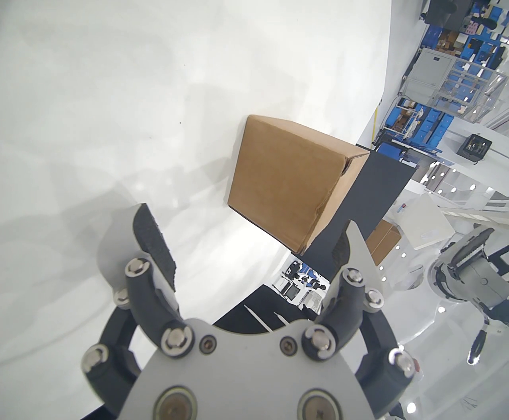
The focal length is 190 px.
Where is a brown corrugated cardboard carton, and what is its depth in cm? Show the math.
Pixel: (386, 235)
Edges: (371, 233), (391, 250)
Span in the image = √((391 - 371)² + (250 - 233)²) = 26 px
True span ≈ 13.8 cm
Depth = focal length · true span / span in the image = 190 · 13.8 / 26 = 100.8 cm
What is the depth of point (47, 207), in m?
0.080
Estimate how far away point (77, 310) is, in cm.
11.9
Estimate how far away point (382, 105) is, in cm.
409.3
